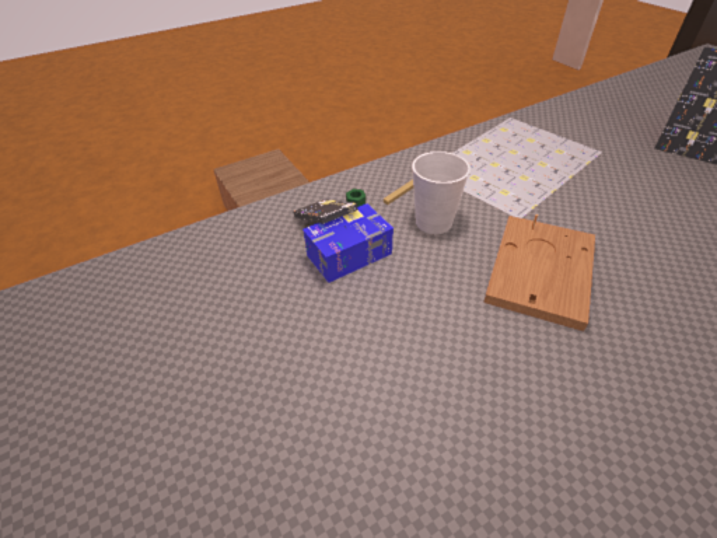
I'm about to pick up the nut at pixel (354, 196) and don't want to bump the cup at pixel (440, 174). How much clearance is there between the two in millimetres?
92

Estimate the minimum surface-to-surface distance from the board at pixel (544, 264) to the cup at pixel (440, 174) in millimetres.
80

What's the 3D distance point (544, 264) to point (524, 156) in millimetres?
325

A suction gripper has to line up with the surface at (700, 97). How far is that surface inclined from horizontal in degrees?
77

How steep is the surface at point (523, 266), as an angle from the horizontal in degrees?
0

